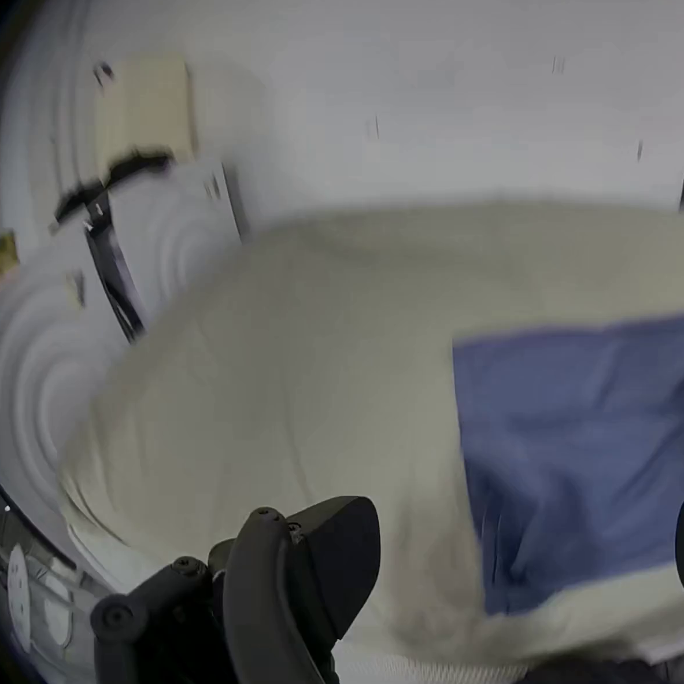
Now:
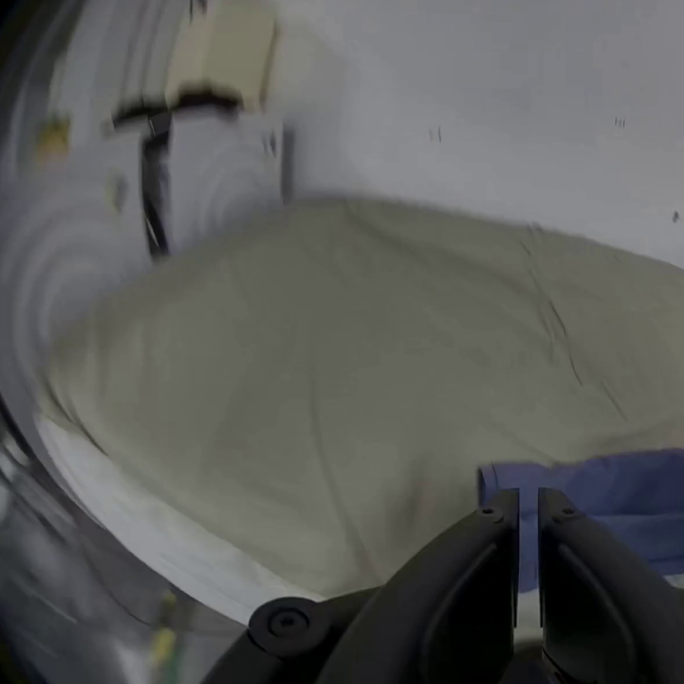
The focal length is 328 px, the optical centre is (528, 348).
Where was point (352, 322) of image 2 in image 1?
[315, 348]
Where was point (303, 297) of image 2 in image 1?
[268, 336]
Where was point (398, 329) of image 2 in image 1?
[360, 343]
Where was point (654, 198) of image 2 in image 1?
[613, 137]
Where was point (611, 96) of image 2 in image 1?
[542, 46]
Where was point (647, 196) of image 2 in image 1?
[605, 137]
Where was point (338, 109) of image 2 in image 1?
[274, 136]
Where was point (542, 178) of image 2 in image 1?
[493, 145]
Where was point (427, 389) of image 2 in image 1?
[394, 399]
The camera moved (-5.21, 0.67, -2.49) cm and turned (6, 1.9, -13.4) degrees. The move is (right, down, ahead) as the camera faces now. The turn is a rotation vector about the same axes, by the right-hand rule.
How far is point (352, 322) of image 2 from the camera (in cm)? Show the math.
Same point in image 1: (315, 348)
Lens distortion: too large to triangulate
Depth by eye ≈ 36.7 cm
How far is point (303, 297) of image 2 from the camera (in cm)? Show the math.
Same point in image 1: (268, 336)
Lens distortion: too large to triangulate
Depth by eye ≈ 37.6 cm
